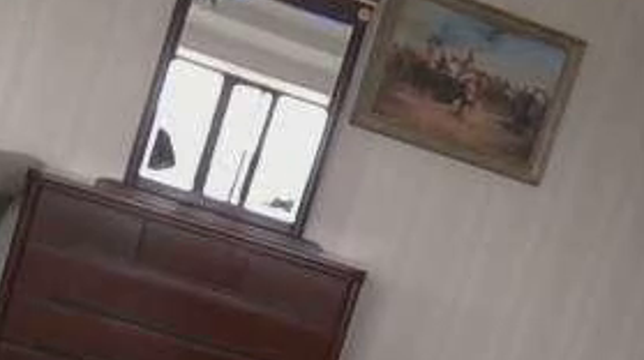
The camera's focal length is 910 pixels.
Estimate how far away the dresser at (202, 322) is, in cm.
300.2
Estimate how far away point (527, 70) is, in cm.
360.2
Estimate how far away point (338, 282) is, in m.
3.15
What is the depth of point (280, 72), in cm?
343.2
